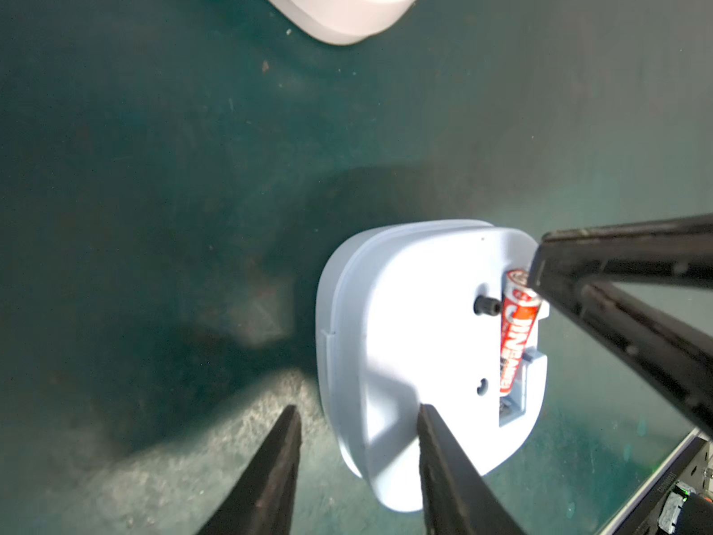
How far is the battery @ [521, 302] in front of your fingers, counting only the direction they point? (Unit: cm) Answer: 2.4 centimetres
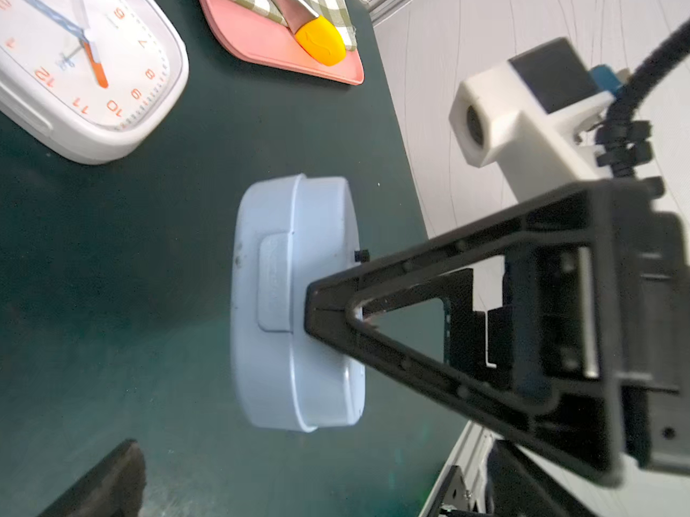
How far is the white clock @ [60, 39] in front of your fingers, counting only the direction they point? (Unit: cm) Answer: 12.1 centimetres
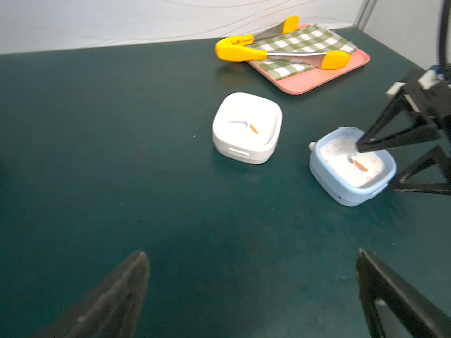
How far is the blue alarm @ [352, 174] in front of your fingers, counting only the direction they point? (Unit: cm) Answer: 15.9 centimetres
